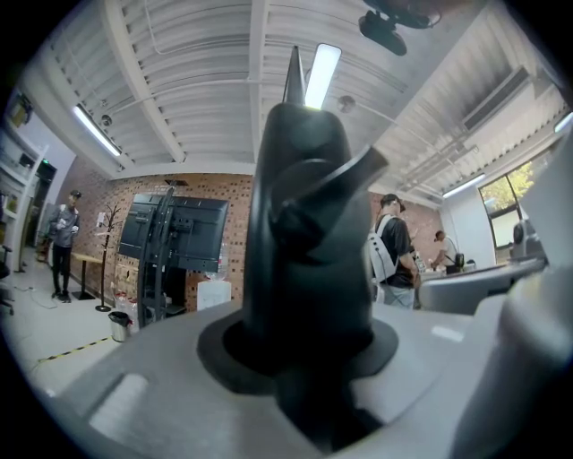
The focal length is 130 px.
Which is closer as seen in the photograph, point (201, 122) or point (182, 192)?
point (201, 122)

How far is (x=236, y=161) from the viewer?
181.4 centimetres

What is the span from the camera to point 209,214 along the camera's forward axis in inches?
39.93

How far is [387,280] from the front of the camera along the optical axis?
792 mm

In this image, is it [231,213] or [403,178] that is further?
[403,178]

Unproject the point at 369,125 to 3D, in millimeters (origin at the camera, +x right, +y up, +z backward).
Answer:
(974, 1279, -1292)

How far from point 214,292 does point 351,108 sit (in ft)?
6.619

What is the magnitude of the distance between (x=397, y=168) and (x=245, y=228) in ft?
8.860

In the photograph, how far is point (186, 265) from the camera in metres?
0.834

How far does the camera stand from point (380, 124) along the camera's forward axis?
1.219 meters

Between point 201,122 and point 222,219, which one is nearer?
point 222,219

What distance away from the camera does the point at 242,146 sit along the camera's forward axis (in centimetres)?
173.2

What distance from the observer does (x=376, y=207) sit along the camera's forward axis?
1998 mm

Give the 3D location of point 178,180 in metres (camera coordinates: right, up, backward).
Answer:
(-0.970, 0.419, -0.935)

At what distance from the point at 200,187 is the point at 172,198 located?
79.2 centimetres

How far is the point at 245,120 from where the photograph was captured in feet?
4.367

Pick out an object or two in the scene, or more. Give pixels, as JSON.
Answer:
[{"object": "screen stand", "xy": [164, 238]}]

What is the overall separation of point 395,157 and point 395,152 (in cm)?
10.8
